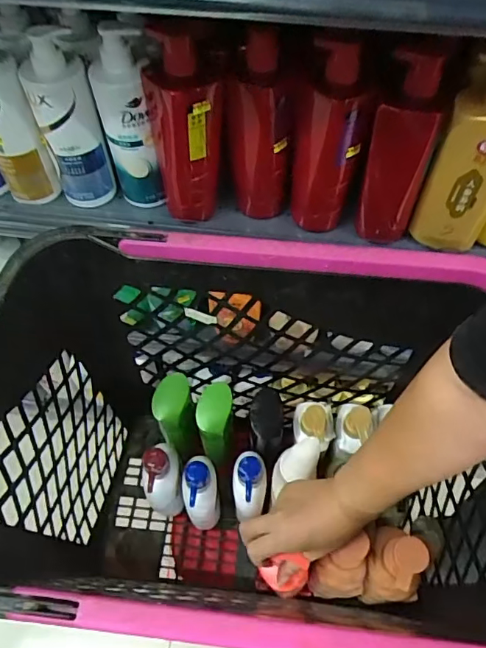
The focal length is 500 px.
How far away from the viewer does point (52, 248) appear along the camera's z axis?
550 mm

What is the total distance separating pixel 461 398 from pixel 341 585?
35.7 cm

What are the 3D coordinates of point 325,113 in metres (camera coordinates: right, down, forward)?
(0.091, -0.231, 0.546)

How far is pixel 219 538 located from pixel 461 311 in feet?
1.683

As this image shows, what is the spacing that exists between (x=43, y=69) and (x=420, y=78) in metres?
0.403

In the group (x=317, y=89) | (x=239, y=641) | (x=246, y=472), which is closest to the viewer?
(x=239, y=641)

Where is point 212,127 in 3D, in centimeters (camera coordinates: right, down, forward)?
(-3.4, -21.5, 54.7)

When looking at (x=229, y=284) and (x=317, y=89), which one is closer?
(x=317, y=89)

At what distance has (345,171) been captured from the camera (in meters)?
0.607

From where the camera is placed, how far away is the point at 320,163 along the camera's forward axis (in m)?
0.597

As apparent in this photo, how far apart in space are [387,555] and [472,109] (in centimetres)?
50.4

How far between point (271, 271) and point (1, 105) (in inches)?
14.46

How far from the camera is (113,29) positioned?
517 mm

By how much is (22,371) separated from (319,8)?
0.602 m

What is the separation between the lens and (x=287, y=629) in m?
0.357

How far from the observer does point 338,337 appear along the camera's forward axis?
638mm

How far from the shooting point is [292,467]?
599mm

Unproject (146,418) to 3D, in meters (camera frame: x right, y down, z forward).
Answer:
(-0.165, 0.163, 0.858)

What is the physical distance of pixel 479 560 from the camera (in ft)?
1.742

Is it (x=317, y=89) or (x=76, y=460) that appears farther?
(x=76, y=460)

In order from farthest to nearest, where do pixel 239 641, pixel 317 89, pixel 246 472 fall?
1. pixel 246 472
2. pixel 317 89
3. pixel 239 641

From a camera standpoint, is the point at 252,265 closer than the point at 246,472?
Yes

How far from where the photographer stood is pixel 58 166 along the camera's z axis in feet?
2.161
